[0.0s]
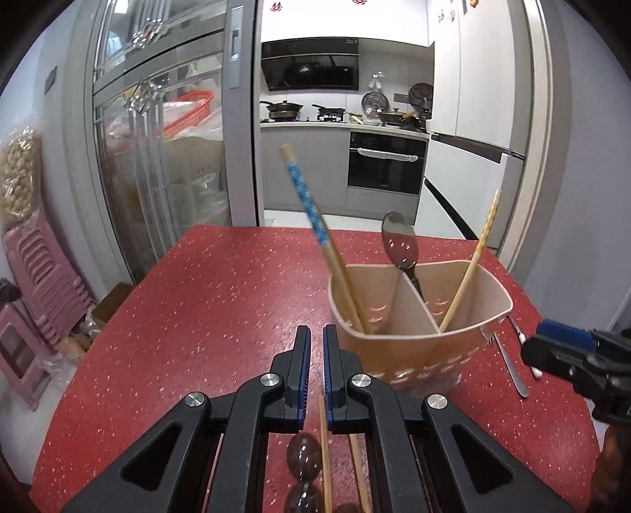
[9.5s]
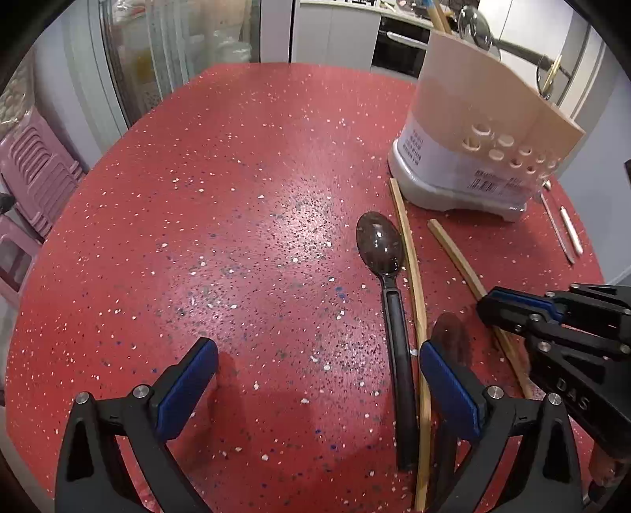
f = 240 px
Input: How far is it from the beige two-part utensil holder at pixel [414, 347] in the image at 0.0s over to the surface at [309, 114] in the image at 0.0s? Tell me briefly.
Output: The distance is about 233 cm.
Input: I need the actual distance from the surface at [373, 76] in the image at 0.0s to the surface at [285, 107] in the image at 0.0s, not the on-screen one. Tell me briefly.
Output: It comes to 90 cm.
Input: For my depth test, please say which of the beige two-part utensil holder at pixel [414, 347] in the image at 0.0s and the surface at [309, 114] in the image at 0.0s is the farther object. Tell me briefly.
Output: My answer is the surface at [309, 114] in the image at 0.0s.
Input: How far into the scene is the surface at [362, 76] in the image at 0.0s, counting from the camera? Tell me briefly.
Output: 175 cm from the camera.
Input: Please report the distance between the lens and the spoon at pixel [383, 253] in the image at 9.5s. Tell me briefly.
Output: 14 cm, roughly.
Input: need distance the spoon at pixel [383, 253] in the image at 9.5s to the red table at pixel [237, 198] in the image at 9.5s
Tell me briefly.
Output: ~11 cm
